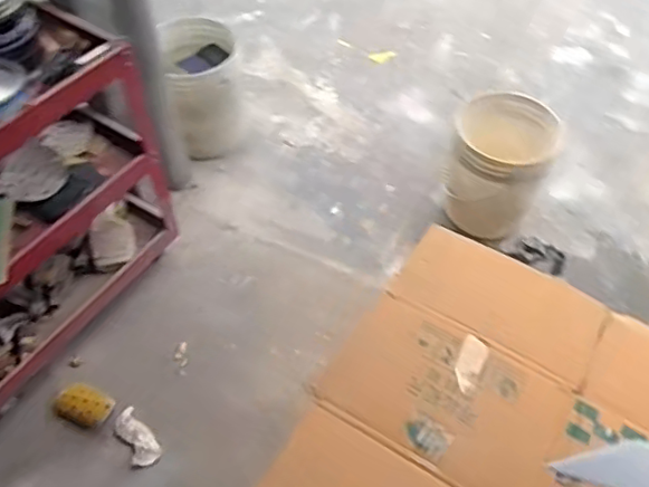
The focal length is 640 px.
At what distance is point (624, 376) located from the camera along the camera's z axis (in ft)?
3.416

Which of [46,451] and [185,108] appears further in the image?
[185,108]

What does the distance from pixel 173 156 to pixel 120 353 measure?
0.620m

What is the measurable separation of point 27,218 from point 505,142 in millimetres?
1149

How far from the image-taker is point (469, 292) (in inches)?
43.66

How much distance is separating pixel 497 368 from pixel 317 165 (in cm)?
139.0

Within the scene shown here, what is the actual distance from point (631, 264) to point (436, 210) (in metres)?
0.611

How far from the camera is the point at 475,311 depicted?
3.577 feet

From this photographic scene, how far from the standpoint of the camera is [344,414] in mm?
996

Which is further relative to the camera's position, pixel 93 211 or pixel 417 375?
pixel 93 211

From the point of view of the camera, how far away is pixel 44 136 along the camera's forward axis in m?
1.586

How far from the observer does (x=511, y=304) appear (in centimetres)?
110.2

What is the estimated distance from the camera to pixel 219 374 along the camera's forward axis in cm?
170.6

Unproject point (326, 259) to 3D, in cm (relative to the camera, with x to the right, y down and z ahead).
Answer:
(1.2, 4.5, 190.3)

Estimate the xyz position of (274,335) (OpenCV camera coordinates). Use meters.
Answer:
(-0.129, 0.243, 1.749)

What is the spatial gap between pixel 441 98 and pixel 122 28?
3.834ft

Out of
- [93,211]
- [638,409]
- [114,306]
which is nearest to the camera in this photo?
[638,409]

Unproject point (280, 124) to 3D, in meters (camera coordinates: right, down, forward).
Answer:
(-0.152, -0.436, 2.329)

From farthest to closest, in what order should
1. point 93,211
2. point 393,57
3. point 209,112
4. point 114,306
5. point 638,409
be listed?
point 393,57 > point 209,112 > point 114,306 > point 93,211 > point 638,409

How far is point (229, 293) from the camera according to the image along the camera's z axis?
182.8 centimetres

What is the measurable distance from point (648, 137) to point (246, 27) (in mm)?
1643

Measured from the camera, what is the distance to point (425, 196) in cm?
205.2

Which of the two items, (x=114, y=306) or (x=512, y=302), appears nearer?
(x=512, y=302)
